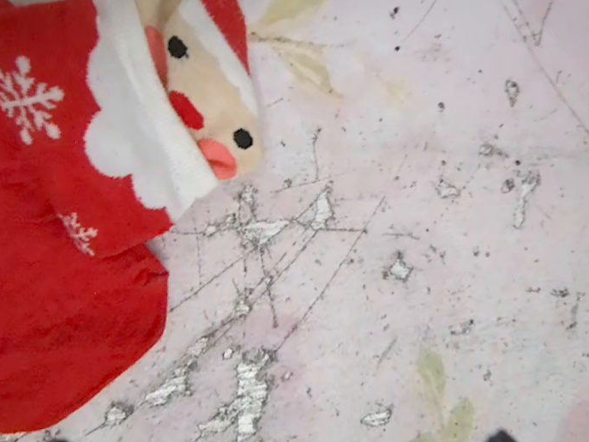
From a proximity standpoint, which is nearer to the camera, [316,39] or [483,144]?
[316,39]

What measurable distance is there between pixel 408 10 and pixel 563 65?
0.08 metres

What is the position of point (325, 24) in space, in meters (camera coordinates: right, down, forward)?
(0.012, -0.072, 0.218)

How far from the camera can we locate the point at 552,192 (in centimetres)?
27.2

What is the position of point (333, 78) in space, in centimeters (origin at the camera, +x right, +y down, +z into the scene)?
(1.5, -5.4, 22.4)

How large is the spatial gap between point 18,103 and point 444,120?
16.6 centimetres

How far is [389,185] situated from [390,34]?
0.06 metres

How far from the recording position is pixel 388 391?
0.27 metres

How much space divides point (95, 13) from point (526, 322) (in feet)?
0.75

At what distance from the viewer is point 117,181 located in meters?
0.18

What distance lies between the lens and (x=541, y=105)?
0.26m

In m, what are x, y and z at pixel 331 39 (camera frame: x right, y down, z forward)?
(0.014, -0.067, 0.220)

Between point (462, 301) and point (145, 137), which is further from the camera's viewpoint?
point (462, 301)

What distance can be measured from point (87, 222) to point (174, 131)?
3.9 centimetres

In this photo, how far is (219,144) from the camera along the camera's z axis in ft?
0.66

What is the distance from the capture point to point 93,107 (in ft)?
0.57

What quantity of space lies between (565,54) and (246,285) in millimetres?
172

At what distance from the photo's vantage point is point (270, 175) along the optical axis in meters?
0.23

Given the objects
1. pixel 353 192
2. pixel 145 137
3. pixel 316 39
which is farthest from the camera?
pixel 353 192

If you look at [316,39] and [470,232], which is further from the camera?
[470,232]

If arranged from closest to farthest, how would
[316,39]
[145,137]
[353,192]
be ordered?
[145,137] < [316,39] < [353,192]

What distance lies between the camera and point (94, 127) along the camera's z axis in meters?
0.17

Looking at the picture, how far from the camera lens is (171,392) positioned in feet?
0.76
